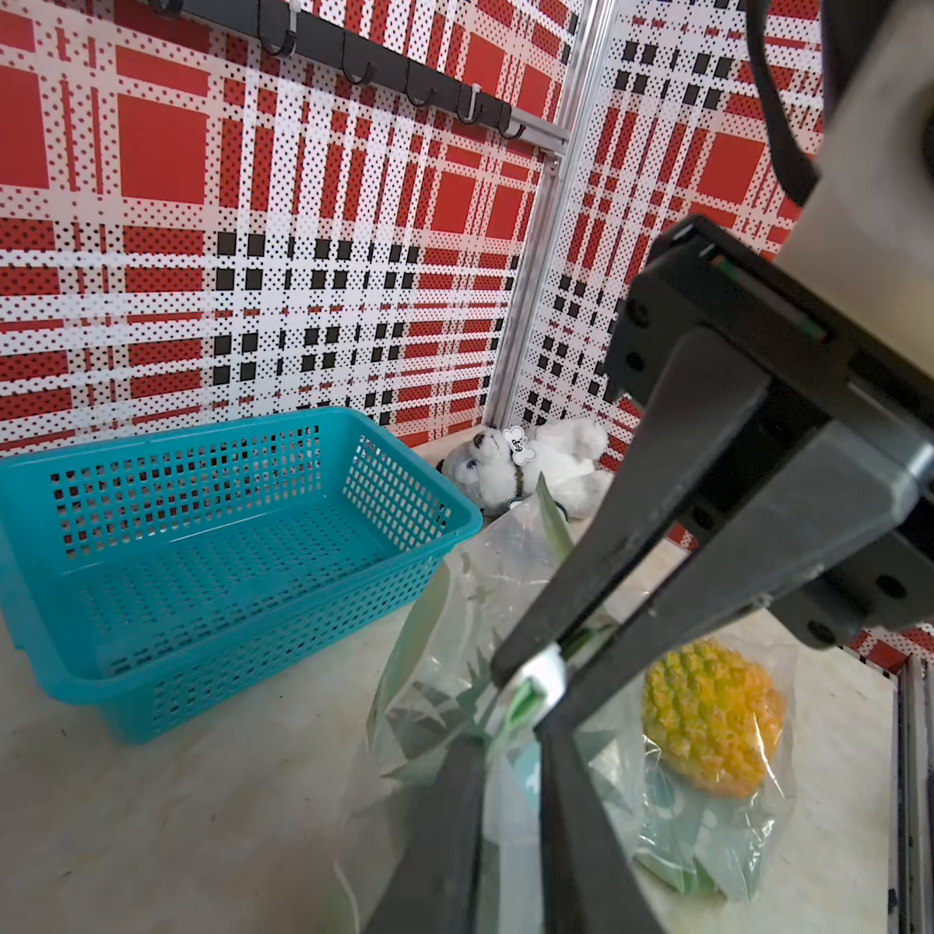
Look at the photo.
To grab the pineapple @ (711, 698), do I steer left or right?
right
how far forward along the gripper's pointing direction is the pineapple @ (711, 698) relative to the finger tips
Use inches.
9.5
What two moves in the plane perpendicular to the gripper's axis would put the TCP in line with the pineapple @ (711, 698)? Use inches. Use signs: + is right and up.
6.6, -10.7
